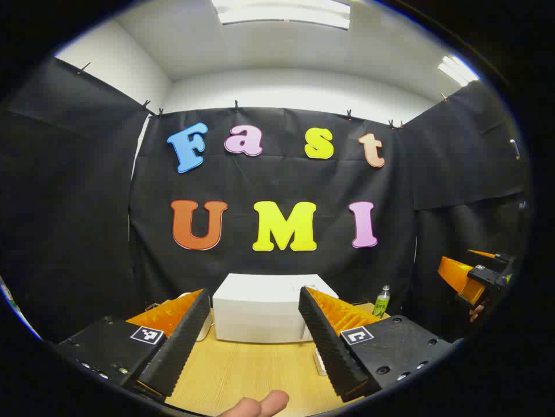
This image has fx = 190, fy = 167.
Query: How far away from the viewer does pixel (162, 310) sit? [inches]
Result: roughly 4 in
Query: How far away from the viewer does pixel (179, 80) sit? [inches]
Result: roughly 51 in
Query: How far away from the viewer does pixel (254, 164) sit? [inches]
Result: roughly 38 in
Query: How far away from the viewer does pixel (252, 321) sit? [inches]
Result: roughly 18 in
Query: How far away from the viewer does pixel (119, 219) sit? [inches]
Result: roughly 27 in
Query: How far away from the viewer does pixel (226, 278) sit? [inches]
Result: roughly 26 in
